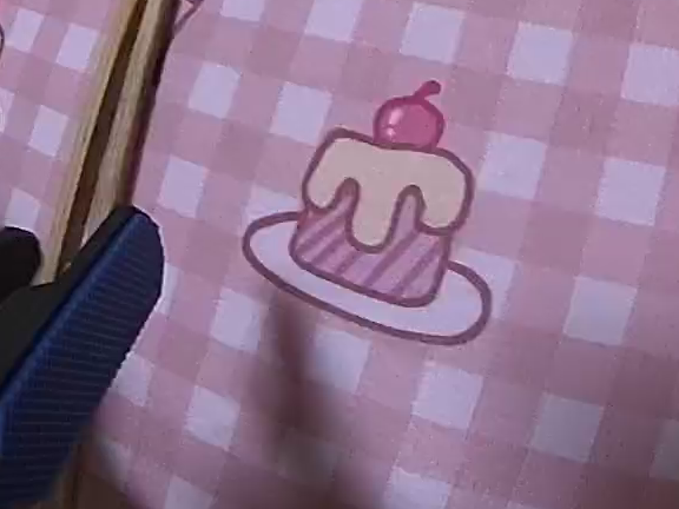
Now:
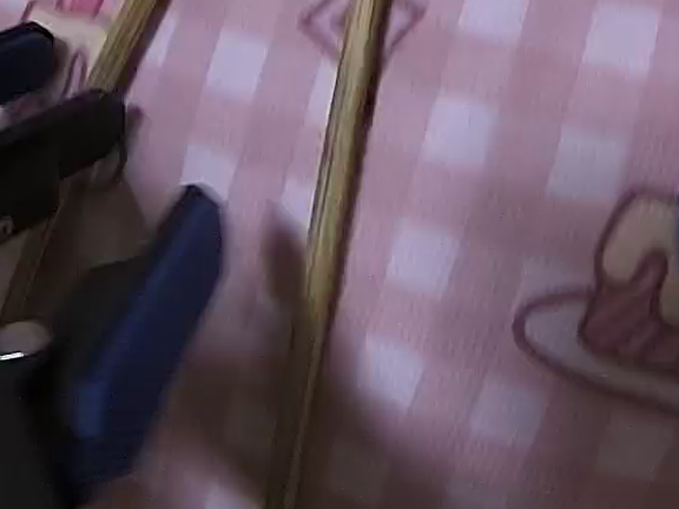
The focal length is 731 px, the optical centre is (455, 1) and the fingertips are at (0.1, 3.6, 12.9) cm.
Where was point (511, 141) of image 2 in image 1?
[248, 95]
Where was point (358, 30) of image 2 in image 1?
[150, 16]
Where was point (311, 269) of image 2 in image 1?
[92, 192]
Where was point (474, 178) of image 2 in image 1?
[220, 124]
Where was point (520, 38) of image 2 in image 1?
[261, 18]
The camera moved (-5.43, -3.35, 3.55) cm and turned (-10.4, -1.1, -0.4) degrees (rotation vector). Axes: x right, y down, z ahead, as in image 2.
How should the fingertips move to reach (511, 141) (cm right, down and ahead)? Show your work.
Match in image 1: (248, 95)
Lens distortion: small
Without the rotation = (248, 95) rotated by (10.4, 1.1, 0.4) degrees = (264, -40)
Shift in x = 264 − 511 = -247 px
Pixels from centre = 264 − 455 = -191 px
Depth = (focal length × move right − pixels from centre × move ahead) ÷ shift = (731 × (-5.43) − (-191) × 3.55) ÷ (-247) = (-3969.33 − (-678.05)) ÷ (-247) = -3291.28 ÷ (-247) = 13.3 cm
Right of the camera = (x − centre x) × depth ÷ focal length = (511 − 455) × 13.3 ÷ 731 = 1.0 cm
Down from the camera = (y − centre y) × depth ÷ focal length = (141 − 1) × 13.3 ÷ 731 = 2.5 cm
From the fingertips = (right, down, depth) − fingertips = (1.0, 2.5, 13.3) − (0.1, 3.6, 12.9) = (0.9, -1.1, 0.4) cm
Between the fingers? maybe
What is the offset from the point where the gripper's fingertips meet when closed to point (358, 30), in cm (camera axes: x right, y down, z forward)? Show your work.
Match in image 1: (150, 16)
Lens distortion: too large to triangulate
Estimated depth ≈ 13.6 cm
Right of the camera = (x − centre x) × depth ÷ focal length = (358 − 455) × 13.6 ÷ 731 = -1.8 cm
Down from the camera = (y − centre y) × depth ÷ focal length = (30 − 1) × 13.6 ÷ 731 = 0.5 cm
From the fingertips = (right, down, depth) − fingertips = (-1.8, 0.5, 13.6) − (0.1, 3.6, 12.9) = (-1.9, -3.1, 0.7) cm
Between the fingers? no
